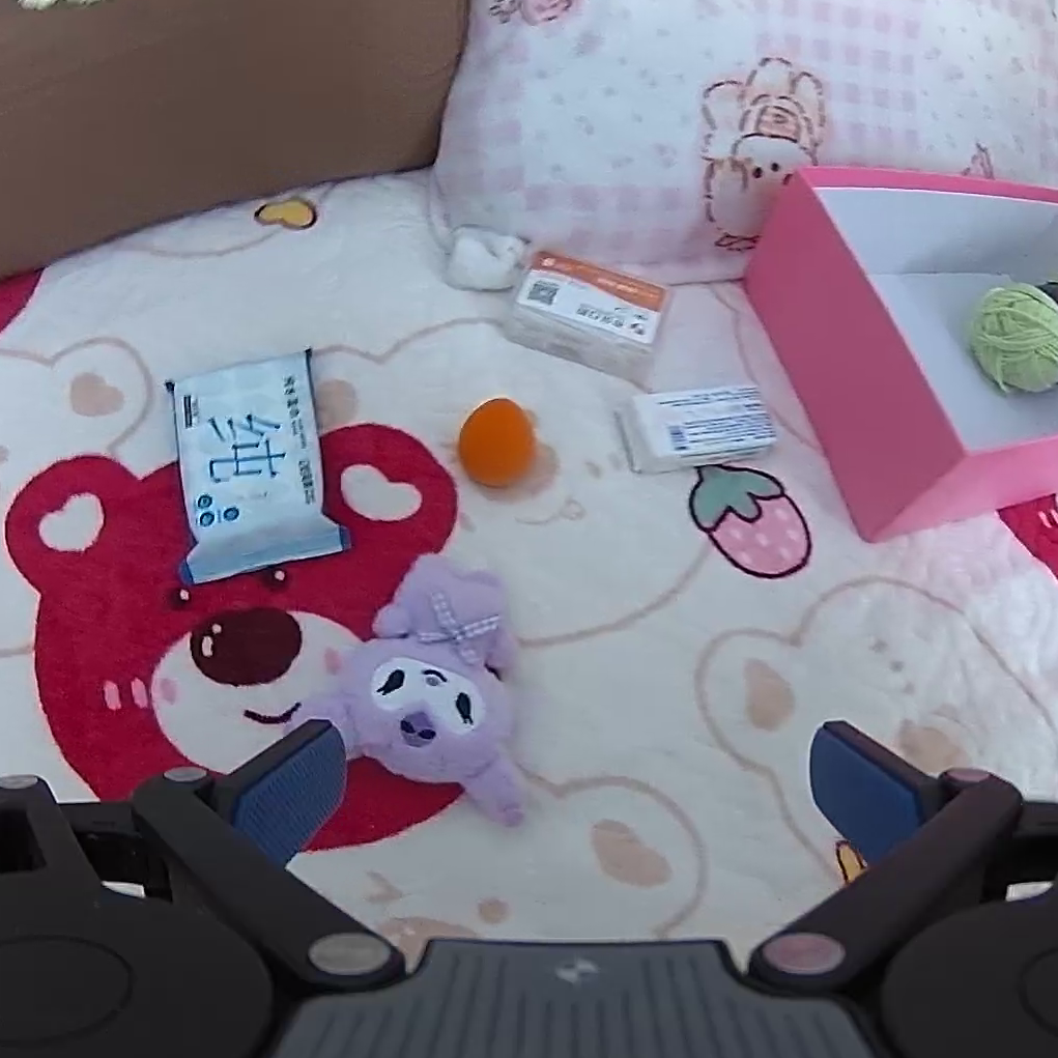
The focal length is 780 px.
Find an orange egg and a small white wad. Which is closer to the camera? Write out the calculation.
Orange egg: at (498, 441), depth ~ 38.2 cm
Small white wad: at (483, 258), depth ~ 43.7 cm
Depths: 38.2 < 43.7
Closer: orange egg
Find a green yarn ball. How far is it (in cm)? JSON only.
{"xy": [1027, 336], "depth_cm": 45.6}
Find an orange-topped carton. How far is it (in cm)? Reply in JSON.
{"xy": [592, 310], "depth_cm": 42.4}
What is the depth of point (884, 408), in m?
0.386
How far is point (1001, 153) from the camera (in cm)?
49.2
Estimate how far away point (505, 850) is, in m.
0.326
